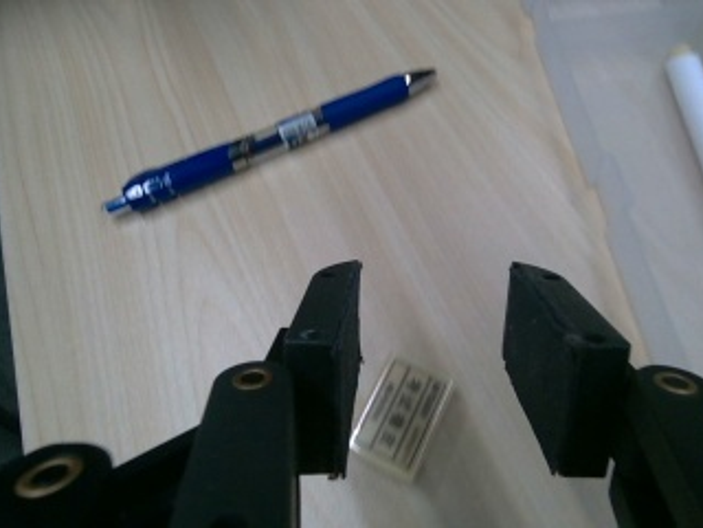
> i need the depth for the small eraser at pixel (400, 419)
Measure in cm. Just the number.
14.1
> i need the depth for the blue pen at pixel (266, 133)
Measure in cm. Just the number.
20.0
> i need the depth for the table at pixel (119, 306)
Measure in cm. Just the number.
18.3
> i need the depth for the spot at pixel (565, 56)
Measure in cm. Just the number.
21.5
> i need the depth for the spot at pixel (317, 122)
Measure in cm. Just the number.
20.1
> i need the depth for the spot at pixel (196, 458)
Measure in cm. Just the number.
5.6
